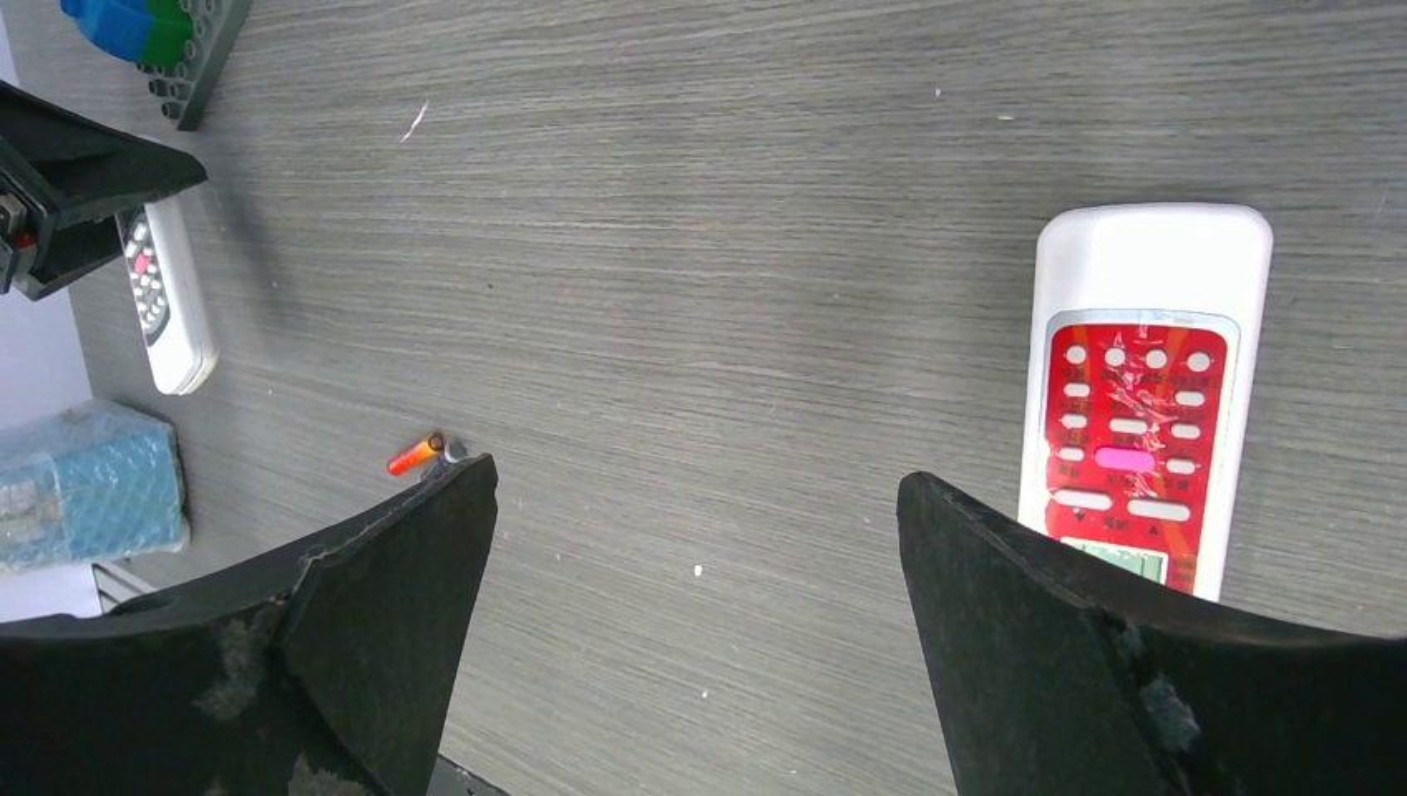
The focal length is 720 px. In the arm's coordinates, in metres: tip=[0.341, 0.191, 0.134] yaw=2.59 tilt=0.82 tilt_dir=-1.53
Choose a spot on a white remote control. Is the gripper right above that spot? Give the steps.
White remote control: at (1150, 269)
Spot straight below the gripper: (877, 383)
Error right in the image ≈ 0.077 m
Error up in the image ≈ 0.043 m
Image right, in the arm's axes = (cos(yaw), sin(yaw)) = (cos(2.59), sin(2.59)) = (-0.852, 0.524)
Image up, in the arm's axes = (-sin(yaw), cos(yaw)) = (-0.524, -0.852)
Move = error right × image right + error up × image up = 0.077 × (-0.852, 0.524) + 0.043 × (-0.524, -0.852) = (-0.088, 0.004) m
Goal = tip + move = (0.341, 0.191) + (-0.088, 0.004) = (0.253, 0.195) m
Length of the move = √((-0.088)² + 0.004²) = 0.088 m
Lined up (within 0.02 m)? 0.088 ≥ 0.02, so no
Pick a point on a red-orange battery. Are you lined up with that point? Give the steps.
Red-orange battery: at (422, 451)
Spot straight below the gripper: (877, 383)
Error right in the image ≈ -0.236 m
Error up in the image ≈ -0.061 m
Image right, in the arm's axes = (cos(yaw), sin(yaw)) = (cos(2.59), sin(2.59)) = (-0.852, 0.524)
Image up, in the arm's axes = (-sin(yaw), cos(yaw)) = (-0.524, -0.852)
Move = error right × image right + error up × image up = -0.236 × (-0.852, 0.524) + (-0.061) × (-0.524, -0.852) = (0.233, -0.072) m
Goal = tip + move = (0.341, 0.191) + (0.233, -0.072) = (0.574, 0.119) m
Length of the move = √(0.233² + (-0.072)²) = 0.244 m
Lined up (within 0.02 m)? 0.244 ≥ 0.02, so no
